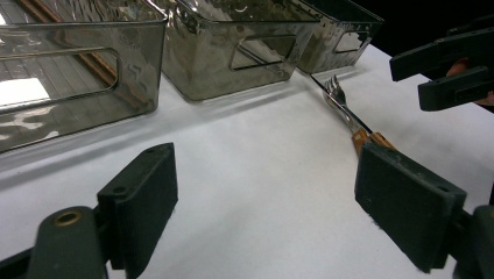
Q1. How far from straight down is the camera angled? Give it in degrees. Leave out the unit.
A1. 48

